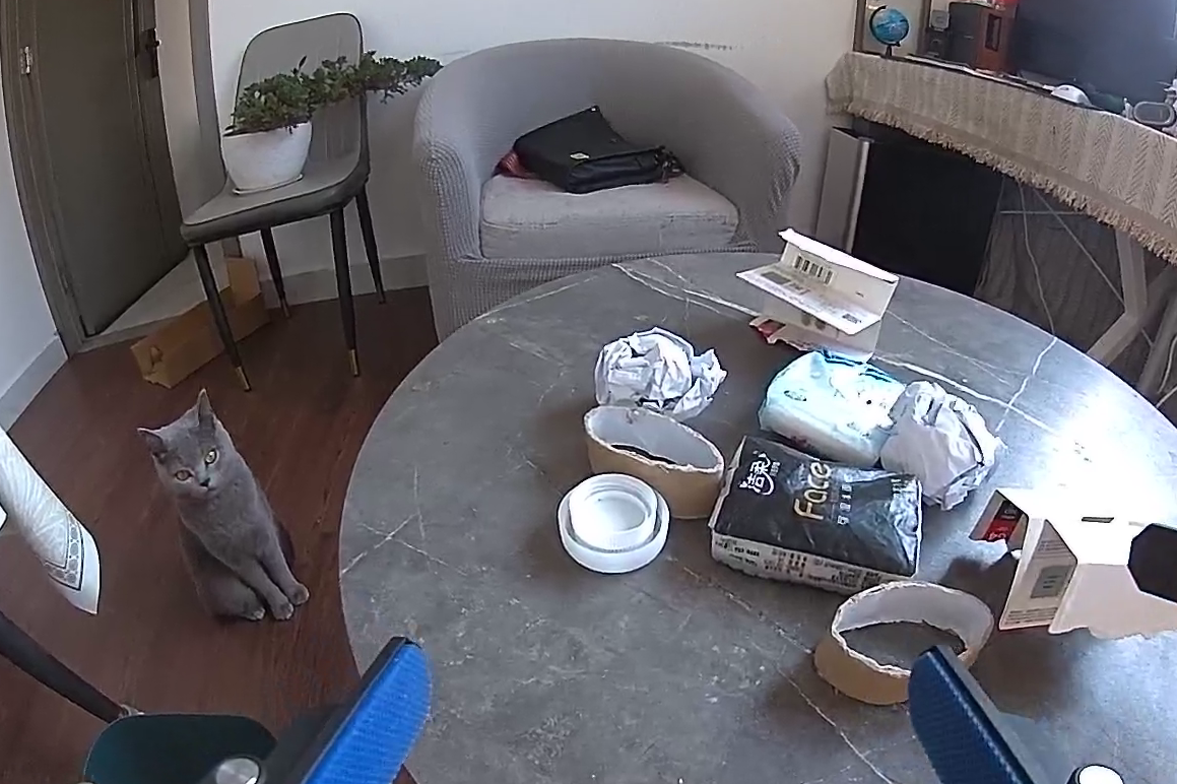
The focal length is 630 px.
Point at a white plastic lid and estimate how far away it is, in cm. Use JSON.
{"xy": [609, 521], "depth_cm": 22.2}
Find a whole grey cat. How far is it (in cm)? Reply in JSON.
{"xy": [238, 549], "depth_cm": 67.9}
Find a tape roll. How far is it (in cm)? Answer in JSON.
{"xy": [682, 466], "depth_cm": 25.6}
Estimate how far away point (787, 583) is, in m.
0.22
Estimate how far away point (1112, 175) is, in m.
0.72
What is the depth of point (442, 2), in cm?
115.2
